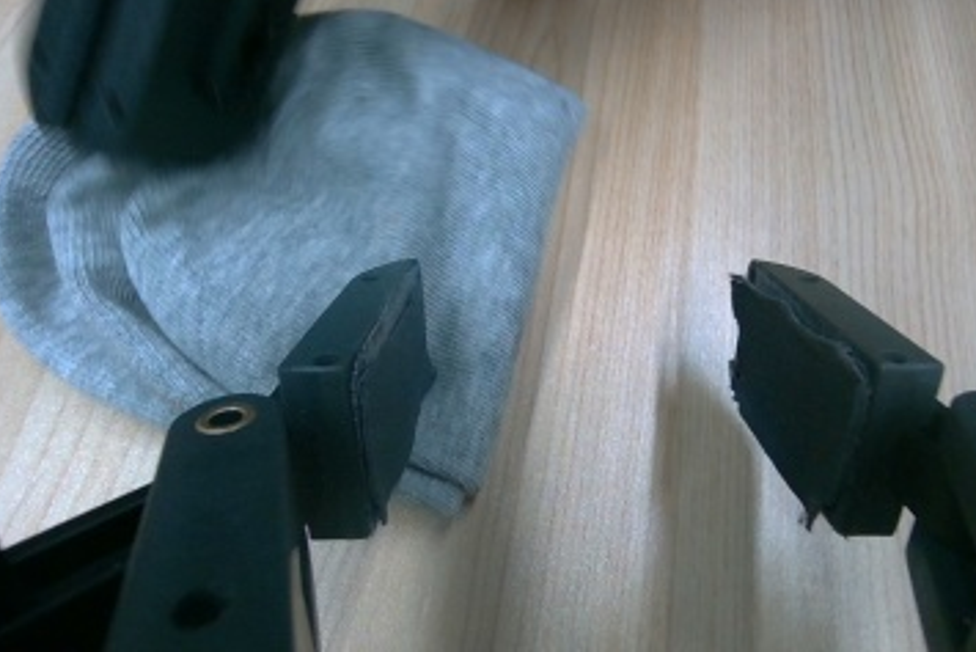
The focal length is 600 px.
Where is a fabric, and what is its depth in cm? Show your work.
Pixel: (169, 270)
Edges: (19, 138), (530, 299)
Span in pixels = √((530 − 19)² + (299 − 138)²) = 536 px
Real span ≈ 9.5 cm
Depth = focal length × real span / span in pixels = 600 × 9.5 / 536 = 10.6 cm
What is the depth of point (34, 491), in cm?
10.2
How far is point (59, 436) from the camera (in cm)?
10.7
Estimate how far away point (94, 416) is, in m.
0.107
